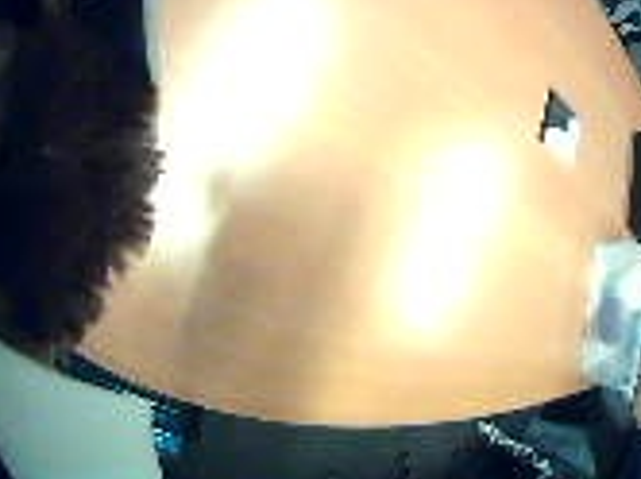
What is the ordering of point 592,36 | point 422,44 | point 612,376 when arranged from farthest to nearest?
point 592,36, point 612,376, point 422,44

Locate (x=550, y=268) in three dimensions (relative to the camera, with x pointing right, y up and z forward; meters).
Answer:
(0.494, -0.083, 0.504)

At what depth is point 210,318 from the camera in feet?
1.252

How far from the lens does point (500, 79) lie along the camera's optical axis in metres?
0.434

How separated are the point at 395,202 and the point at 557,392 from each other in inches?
27.42

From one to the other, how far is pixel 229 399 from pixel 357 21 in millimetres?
567

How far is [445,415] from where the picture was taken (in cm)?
47.1

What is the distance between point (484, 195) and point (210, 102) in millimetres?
452

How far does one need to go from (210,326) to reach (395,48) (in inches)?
18.68

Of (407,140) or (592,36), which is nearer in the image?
(407,140)

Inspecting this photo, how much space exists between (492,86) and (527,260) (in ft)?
1.212

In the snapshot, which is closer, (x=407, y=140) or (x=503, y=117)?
(x=407, y=140)

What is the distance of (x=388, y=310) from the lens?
42.9cm

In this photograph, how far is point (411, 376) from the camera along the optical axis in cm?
44.7

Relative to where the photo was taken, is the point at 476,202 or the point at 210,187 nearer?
the point at 210,187

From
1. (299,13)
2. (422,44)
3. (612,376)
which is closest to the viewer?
(299,13)

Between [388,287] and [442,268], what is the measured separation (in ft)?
0.325

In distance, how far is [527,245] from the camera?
0.482m

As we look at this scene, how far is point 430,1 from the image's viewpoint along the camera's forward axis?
0.387 metres

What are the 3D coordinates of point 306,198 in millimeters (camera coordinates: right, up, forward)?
(-19, 52, 391)

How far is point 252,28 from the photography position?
1.144ft

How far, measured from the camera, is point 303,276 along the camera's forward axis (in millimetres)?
400

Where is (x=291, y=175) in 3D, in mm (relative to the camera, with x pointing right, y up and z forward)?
(-40, 80, 384)
